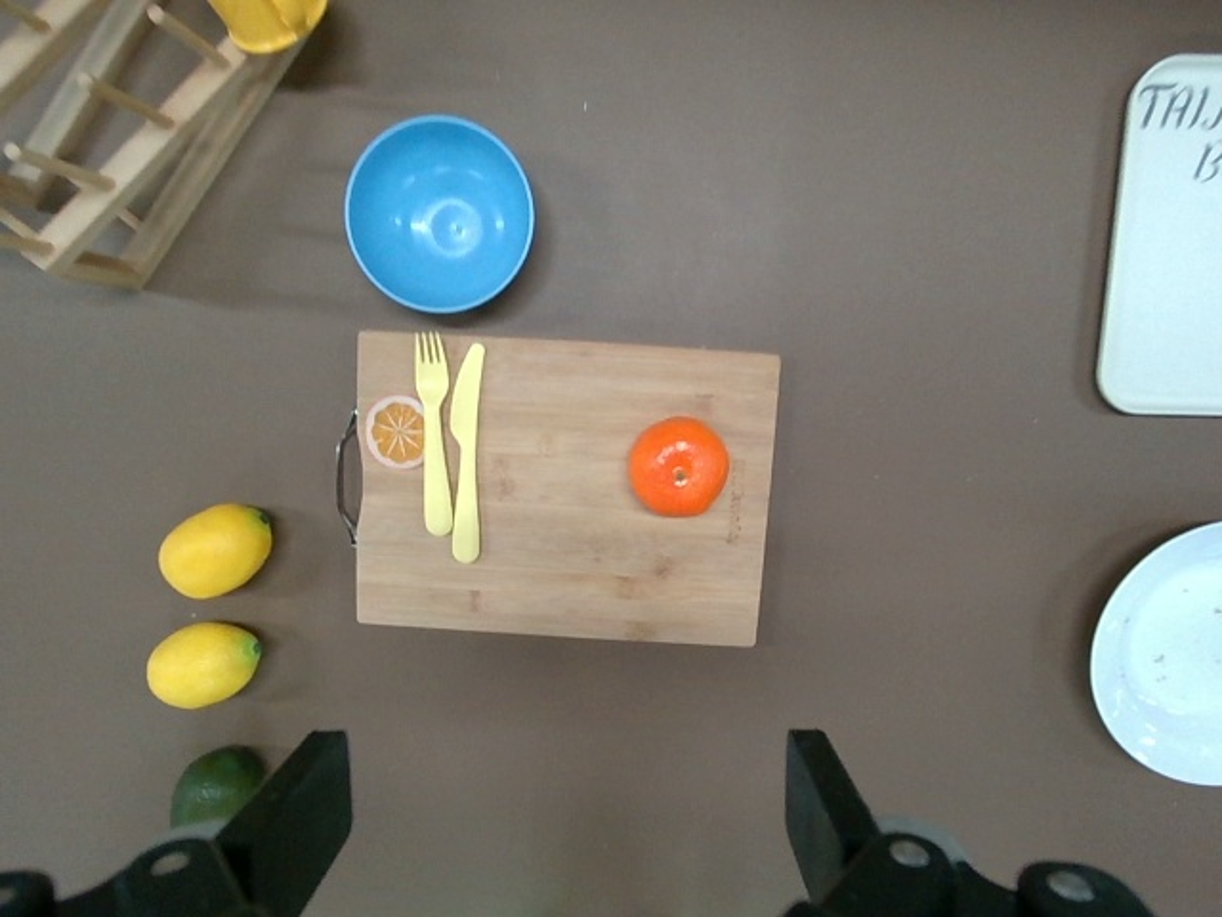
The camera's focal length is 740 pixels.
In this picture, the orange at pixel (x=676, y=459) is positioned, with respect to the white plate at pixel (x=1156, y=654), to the left.
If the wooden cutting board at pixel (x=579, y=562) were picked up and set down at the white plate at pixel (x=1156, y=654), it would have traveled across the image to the right.
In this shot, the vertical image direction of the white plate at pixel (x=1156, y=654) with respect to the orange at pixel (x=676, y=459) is down.
